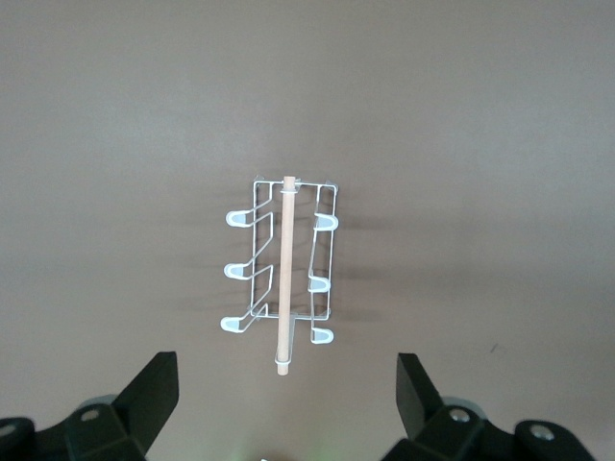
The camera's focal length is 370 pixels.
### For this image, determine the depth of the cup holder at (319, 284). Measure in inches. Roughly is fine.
The cup holder at (319, 284) is at a depth of 19in.

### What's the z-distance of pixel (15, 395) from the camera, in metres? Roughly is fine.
Pixel (15, 395) is at a depth of 0.67m.

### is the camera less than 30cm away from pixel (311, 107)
No

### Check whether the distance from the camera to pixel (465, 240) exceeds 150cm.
No

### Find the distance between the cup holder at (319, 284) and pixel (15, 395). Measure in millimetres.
distance from the cup holder at (319, 284) to pixel (15, 395) is roughly 622mm

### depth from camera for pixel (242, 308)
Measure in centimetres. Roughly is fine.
Looking through the camera, pixel (242, 308) is about 64cm away.

